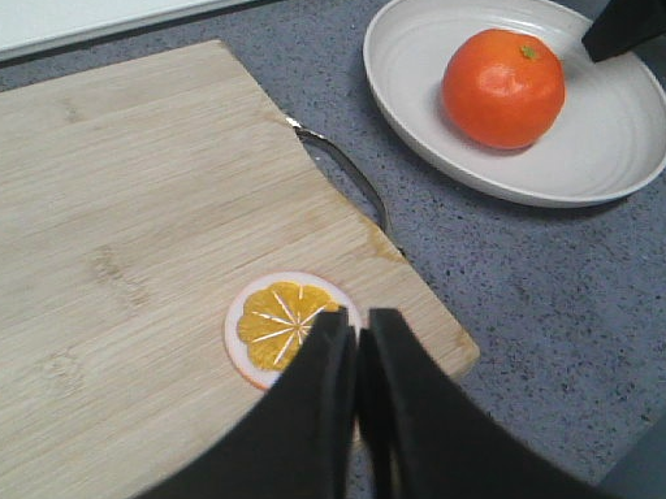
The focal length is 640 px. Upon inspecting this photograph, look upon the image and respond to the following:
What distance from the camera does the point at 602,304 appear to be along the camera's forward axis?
0.329 metres

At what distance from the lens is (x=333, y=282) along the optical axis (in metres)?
0.292

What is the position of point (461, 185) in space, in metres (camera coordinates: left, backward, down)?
(-0.074, -0.364, -0.037)

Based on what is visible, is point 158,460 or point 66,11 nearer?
point 158,460

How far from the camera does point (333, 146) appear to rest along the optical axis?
0.356 metres

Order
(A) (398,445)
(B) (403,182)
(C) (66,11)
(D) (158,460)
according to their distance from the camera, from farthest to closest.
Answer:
1. (C) (66,11)
2. (B) (403,182)
3. (D) (158,460)
4. (A) (398,445)

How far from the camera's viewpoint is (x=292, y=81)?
0.393m

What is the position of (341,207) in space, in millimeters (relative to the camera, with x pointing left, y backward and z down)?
(-4, -318, -21)

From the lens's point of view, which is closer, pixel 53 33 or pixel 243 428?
pixel 243 428

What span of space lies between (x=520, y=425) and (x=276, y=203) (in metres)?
0.151

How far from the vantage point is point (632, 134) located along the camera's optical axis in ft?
1.323

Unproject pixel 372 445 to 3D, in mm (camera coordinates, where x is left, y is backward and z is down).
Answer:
(-6, -103, 31)

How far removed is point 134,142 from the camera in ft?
1.057

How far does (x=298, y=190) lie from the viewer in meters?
0.321

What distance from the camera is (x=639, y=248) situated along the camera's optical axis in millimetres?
357

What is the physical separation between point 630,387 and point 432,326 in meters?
0.102

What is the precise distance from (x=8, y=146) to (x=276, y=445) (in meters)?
0.283

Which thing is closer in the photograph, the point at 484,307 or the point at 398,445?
the point at 398,445

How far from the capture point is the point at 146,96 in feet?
1.122

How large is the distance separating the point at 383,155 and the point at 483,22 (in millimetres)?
153

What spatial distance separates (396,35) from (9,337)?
0.936ft

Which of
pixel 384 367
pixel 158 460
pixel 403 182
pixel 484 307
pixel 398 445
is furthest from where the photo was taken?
pixel 403 182

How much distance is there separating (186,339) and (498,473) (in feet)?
0.694
